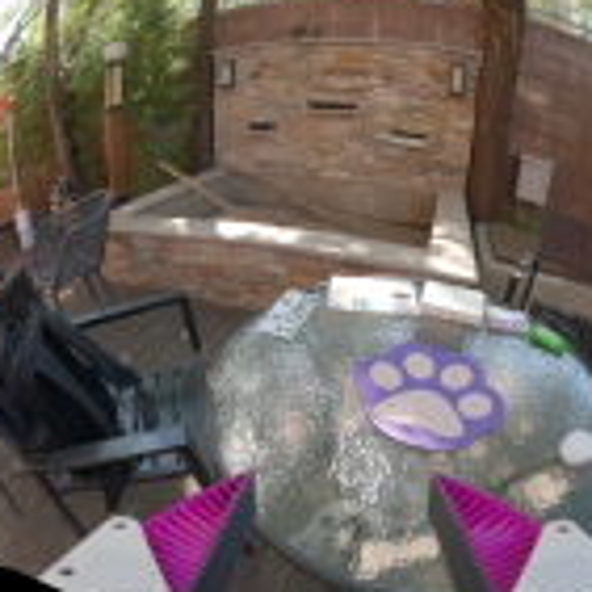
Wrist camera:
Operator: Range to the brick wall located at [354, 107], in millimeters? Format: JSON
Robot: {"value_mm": 3064}
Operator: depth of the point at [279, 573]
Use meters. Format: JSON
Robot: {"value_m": 0.898}
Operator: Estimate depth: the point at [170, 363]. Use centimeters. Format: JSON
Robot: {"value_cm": 181.3}
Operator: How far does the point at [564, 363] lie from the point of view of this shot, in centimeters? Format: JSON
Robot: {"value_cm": 63.8}
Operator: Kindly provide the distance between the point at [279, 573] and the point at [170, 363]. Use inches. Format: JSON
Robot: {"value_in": 47.3}
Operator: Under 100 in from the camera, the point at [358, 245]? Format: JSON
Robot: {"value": true}
